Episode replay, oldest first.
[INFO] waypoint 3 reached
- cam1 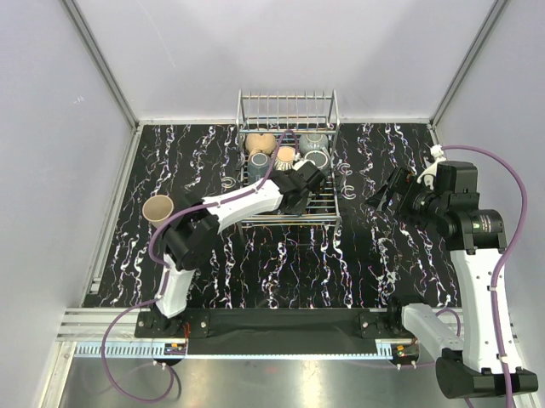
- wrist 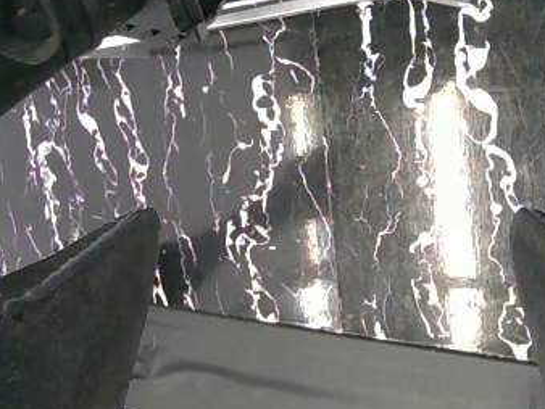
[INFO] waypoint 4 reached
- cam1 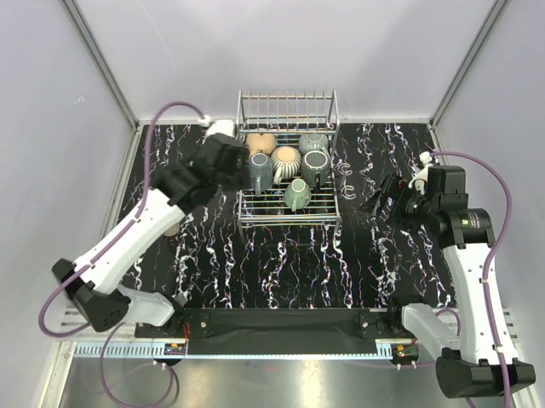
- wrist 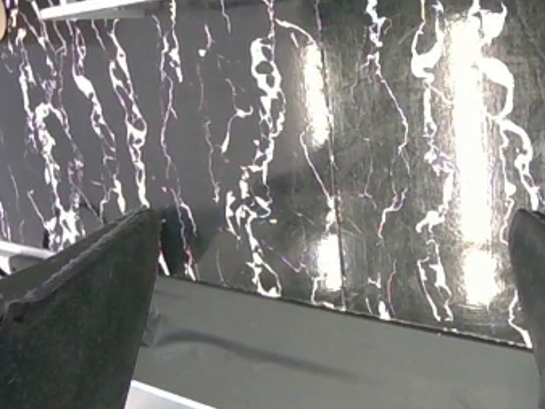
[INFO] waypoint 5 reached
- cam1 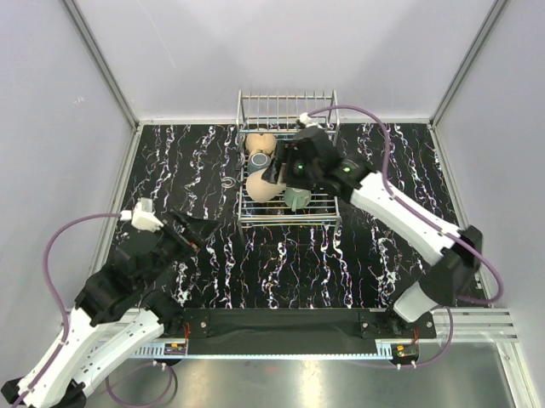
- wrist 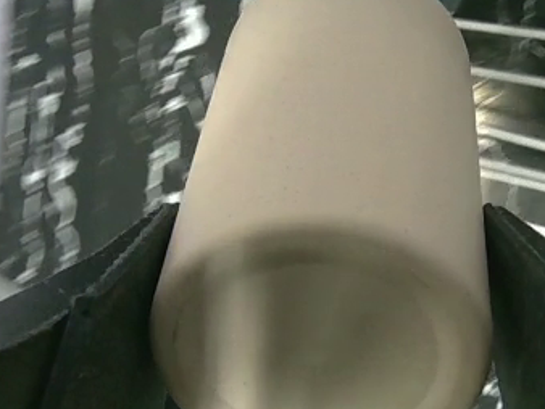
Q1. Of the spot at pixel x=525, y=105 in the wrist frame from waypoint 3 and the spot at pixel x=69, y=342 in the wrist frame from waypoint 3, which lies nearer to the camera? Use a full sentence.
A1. When the spot at pixel x=525, y=105 in the wrist frame from waypoint 3 and the spot at pixel x=69, y=342 in the wrist frame from waypoint 3 are compared by distance to the camera, the closer is the spot at pixel x=69, y=342 in the wrist frame from waypoint 3.

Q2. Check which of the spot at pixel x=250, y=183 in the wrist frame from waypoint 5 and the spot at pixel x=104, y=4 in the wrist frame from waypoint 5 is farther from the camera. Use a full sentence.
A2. For the spot at pixel x=250, y=183 in the wrist frame from waypoint 5 versus the spot at pixel x=104, y=4 in the wrist frame from waypoint 5, the deeper object is the spot at pixel x=104, y=4 in the wrist frame from waypoint 5.

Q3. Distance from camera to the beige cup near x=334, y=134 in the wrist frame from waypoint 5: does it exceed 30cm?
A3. no

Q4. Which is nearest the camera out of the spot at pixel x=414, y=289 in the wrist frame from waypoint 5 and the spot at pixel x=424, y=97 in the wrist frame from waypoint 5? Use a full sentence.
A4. Measured from the camera, the closer of the spot at pixel x=414, y=289 in the wrist frame from waypoint 5 and the spot at pixel x=424, y=97 in the wrist frame from waypoint 5 is the spot at pixel x=414, y=289 in the wrist frame from waypoint 5.

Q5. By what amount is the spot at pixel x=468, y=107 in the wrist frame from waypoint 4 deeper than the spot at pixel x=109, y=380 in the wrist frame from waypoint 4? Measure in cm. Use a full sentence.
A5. Measured from the camera, the spot at pixel x=468, y=107 in the wrist frame from waypoint 4 sits behind the spot at pixel x=109, y=380 in the wrist frame from waypoint 4 by 24.3cm.

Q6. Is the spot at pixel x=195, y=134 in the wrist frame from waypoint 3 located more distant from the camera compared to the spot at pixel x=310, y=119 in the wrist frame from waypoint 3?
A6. yes

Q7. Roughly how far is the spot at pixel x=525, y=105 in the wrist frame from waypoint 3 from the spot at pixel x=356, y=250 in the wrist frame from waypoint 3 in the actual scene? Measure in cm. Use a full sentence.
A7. The actual distance between the spot at pixel x=525, y=105 in the wrist frame from waypoint 3 and the spot at pixel x=356, y=250 in the wrist frame from waypoint 3 is close to 16.5cm.

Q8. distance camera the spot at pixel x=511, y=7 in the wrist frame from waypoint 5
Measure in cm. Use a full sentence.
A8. The z-distance from the camera to the spot at pixel x=511, y=7 in the wrist frame from waypoint 5 is 34.2cm.

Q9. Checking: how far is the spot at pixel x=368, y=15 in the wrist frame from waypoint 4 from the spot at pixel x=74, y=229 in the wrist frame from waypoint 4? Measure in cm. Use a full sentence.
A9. A straight line from the spot at pixel x=368, y=15 in the wrist frame from waypoint 4 to the spot at pixel x=74, y=229 in the wrist frame from waypoint 4 would be 40.9cm long.

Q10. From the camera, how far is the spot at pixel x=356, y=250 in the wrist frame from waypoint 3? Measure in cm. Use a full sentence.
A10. In camera coordinates, the spot at pixel x=356, y=250 in the wrist frame from waypoint 3 has a depth of 47.1cm.

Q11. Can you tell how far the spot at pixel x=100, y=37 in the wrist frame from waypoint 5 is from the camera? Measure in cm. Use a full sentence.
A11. The distance between the lens and the spot at pixel x=100, y=37 in the wrist frame from waypoint 5 is 54.7cm.

